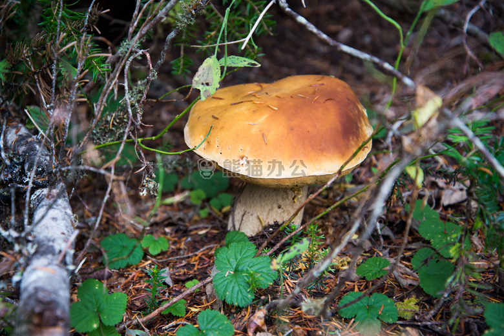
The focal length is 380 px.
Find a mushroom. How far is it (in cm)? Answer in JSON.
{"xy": [280, 142], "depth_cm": 27.8}
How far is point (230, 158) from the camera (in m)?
0.283
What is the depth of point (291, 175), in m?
0.273
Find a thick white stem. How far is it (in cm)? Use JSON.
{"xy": [264, 208], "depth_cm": 34.8}
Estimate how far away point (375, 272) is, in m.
0.289
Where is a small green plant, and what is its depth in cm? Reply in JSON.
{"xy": [240, 270], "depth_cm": 26.9}
